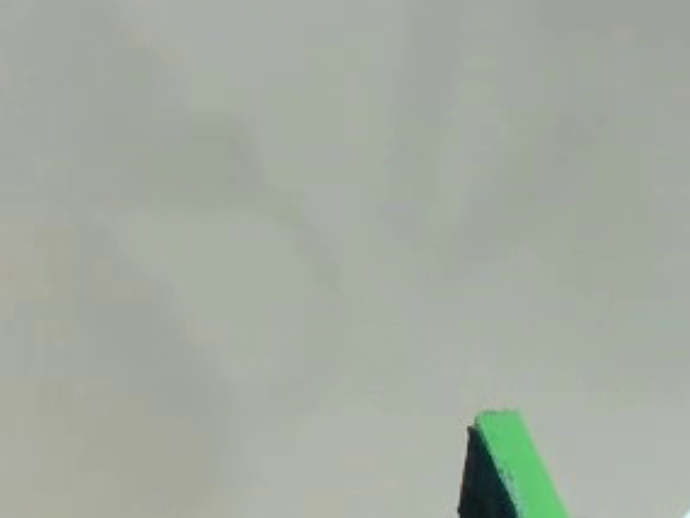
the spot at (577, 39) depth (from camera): 38cm
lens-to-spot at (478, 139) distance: 37cm
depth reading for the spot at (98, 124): 35cm
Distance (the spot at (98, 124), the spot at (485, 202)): 17cm
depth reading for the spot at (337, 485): 36cm
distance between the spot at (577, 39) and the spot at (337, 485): 22cm
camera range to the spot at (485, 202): 37cm
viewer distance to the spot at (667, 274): 38cm
